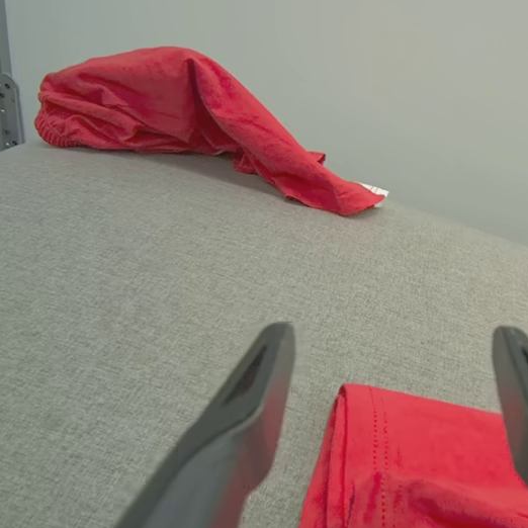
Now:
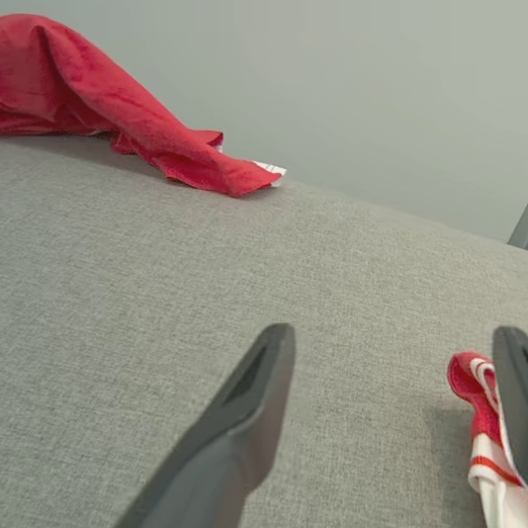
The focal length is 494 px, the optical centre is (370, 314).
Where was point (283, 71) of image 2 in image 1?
[376, 95]
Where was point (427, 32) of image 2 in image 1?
[518, 61]
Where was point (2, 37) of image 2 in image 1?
[156, 68]
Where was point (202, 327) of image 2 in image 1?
[329, 335]
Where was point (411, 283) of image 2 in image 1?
[510, 305]
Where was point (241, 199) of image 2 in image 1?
[349, 218]
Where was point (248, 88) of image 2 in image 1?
[341, 111]
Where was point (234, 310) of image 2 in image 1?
[354, 320]
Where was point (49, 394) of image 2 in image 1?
[207, 386]
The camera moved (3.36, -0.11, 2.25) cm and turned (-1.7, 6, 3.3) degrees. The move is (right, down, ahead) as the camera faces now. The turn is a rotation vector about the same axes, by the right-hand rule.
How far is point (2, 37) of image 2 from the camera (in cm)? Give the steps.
Match in image 1: (156, 68)
Lens distortion: too large to triangulate
Estimated depth: about 29.4 cm
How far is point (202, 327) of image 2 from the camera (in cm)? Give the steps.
Match in image 1: (329, 335)
Lens distortion: small
With the camera's turn undone = (329, 335) rotated by (1.7, -6, -3.3) degrees = (277, 324)
Shift in x = 277 - 202 = 75 px
Pixels from centre = 277 - 370 = -93 px
Depth = (focal length * move right - pixels from centre * move ahead) / shift = (494 * 3.36 - (-93) * 2.25) / 75 = (1659.84 - (-209.25)) / 75 = 1869.09 / 75 = 24.9 cm
